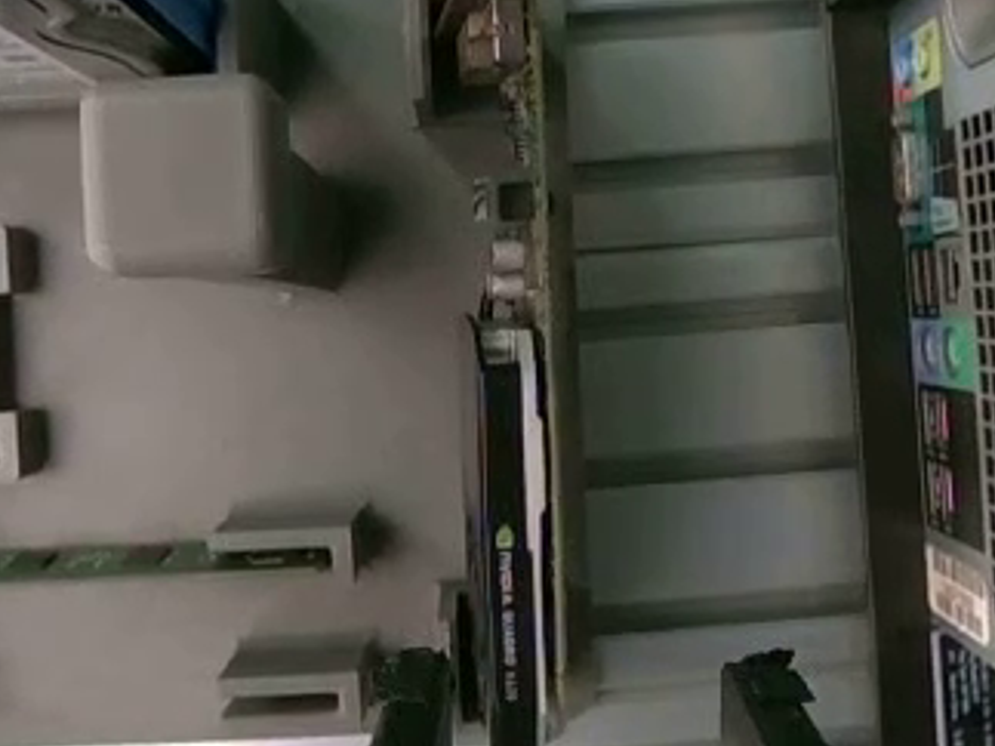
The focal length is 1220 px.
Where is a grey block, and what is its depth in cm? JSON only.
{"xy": [198, 186], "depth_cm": 17.7}
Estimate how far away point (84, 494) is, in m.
0.319
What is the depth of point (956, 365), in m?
0.280
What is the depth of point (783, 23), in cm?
32.3
